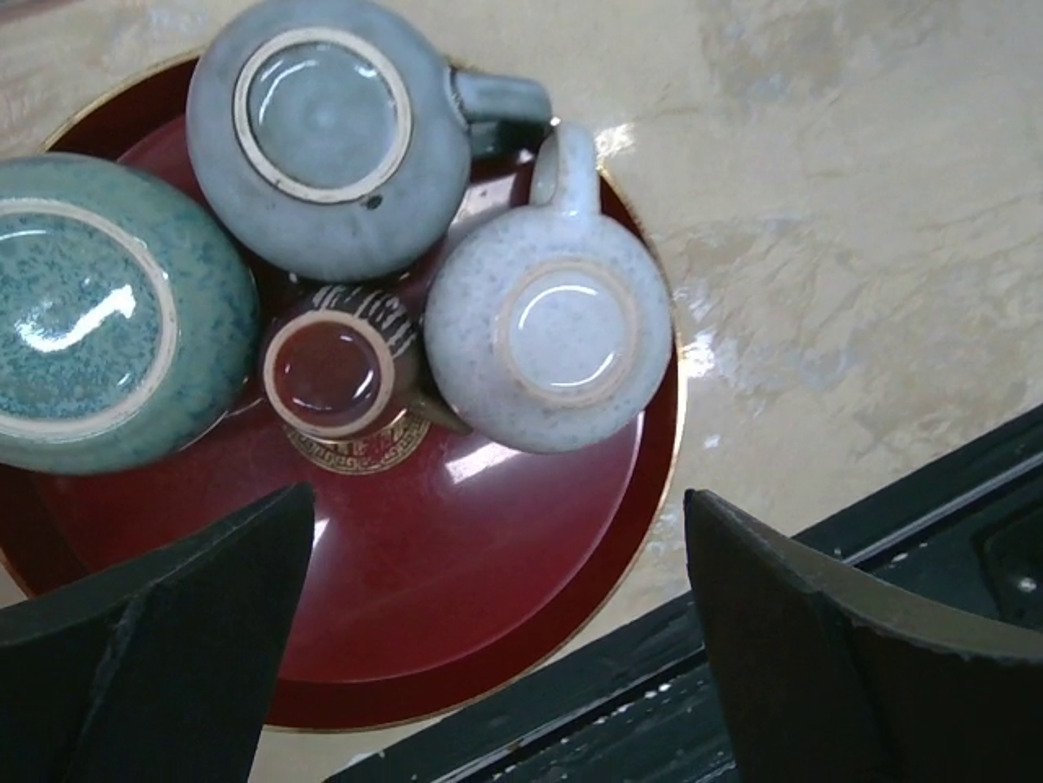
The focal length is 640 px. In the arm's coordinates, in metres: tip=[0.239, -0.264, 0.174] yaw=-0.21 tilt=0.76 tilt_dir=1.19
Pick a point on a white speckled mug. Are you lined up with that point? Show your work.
White speckled mug: at (548, 333)
Going straight down, the gripper lands at: (462, 429)
Error right in the image: about 0.025 m
Error up in the image: about 0.039 m
Image right, in the arm's axes = (cos(yaw), sin(yaw)) = (cos(-0.21), sin(-0.21)) = (0.978, -0.208)
Image up, in the arm's axes = (-sin(yaw), cos(yaw)) = (0.208, 0.978)
Move = error right * image right + error up * image up = 0.025 * (0.978, -0.208) + 0.039 * (0.208, 0.978) = (0.033, 0.033) m
Target = tip + move = (0.239, -0.264) + (0.033, 0.033) = (0.272, -0.231) m
Distance to move = sqrt(0.033^2 + 0.033^2) = 0.047 m
Lined up (within 0.02 m)? 0.047 >= 0.02, so no
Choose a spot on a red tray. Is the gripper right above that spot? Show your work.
Red tray: at (465, 553)
Going straight down, the gripper lands at: (462, 429)
Error right in the image: about 0.004 m
Error up in the image: about -0.068 m
Image right, in the arm's axes = (cos(yaw), sin(yaw)) = (cos(-0.21), sin(-0.21)) = (0.978, -0.208)
Image up, in the arm's axes = (-sin(yaw), cos(yaw)) = (0.208, 0.978)
Move = error right * image right + error up * image up = 0.004 * (0.978, -0.208) + (-0.068) * (0.208, 0.978) = (-0.010, -0.067) m
Target = tip + move = (0.239, -0.264) + (-0.010, -0.067) = (0.229, -0.331) m
Distance to move = sqrt((-0.010)^2 + (-0.067)^2) = 0.068 m
Lined up (within 0.02 m)? 0.068 >= 0.02, so no
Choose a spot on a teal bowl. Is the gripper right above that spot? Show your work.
Teal bowl: at (132, 314)
Going straight down, the gripper lands at: (462, 429)
Error right in the image: about -0.105 m
Error up in the image: about 0.044 m
Image right, in the arm's axes = (cos(yaw), sin(yaw)) = (cos(-0.21), sin(-0.21)) = (0.978, -0.208)
Image up, in the arm's axes = (-sin(yaw), cos(yaw)) = (0.208, 0.978)
Move = error right * image right + error up * image up = -0.105 * (0.978, -0.208) + 0.044 * (0.208, 0.978) = (-0.094, 0.065) m
Target = tip + move = (0.239, -0.264) + (-0.094, 0.065) = (0.145, -0.199) m
Distance to move = sqrt((-0.094)^2 + 0.065^2) = 0.114 m
Lined up (within 0.02 m)? 0.114 >= 0.02, so no
